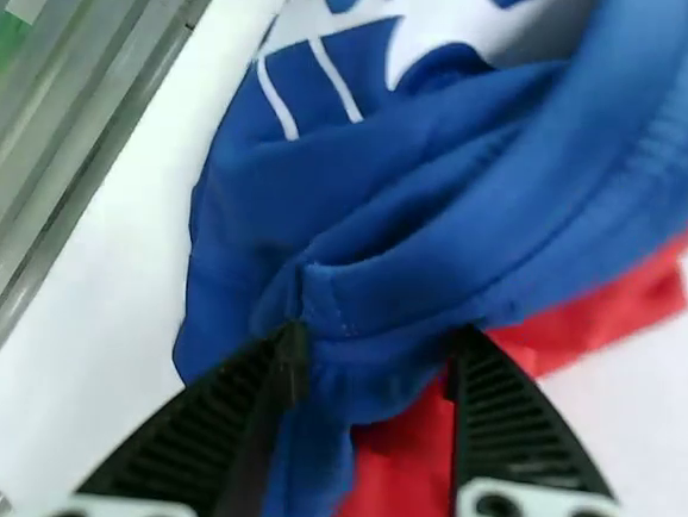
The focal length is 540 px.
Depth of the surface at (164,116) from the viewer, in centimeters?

24.5 cm

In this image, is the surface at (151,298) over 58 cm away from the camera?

no

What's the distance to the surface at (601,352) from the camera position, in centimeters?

17.2 cm

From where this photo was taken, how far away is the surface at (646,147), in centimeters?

11.7 cm

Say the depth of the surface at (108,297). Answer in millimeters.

246 mm

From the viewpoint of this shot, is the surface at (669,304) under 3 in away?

no

